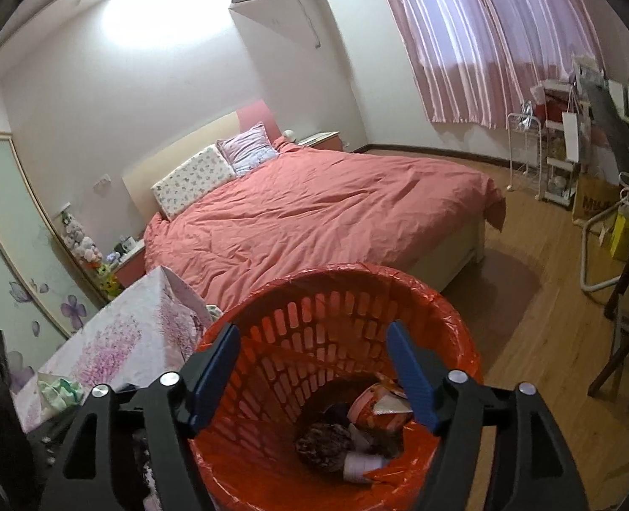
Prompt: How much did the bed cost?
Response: Can't tell from the photo.

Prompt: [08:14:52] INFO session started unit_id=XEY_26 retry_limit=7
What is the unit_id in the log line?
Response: The unit_id is XEY_26.

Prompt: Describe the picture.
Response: A gripper is held over an orange waste basket in a bedroom with a pink-covered bed, a curtained window and a wooden floor.

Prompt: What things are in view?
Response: A bed with pillows, a basket with trash in it, curtains, nightstands, a wheeled rack and a black and blue gripper are in view.

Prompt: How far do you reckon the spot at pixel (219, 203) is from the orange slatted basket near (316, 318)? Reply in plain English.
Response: Going straight from the spot at pixel (219, 203) to the orange slatted basket near (316, 318) covers 5.1 ft.

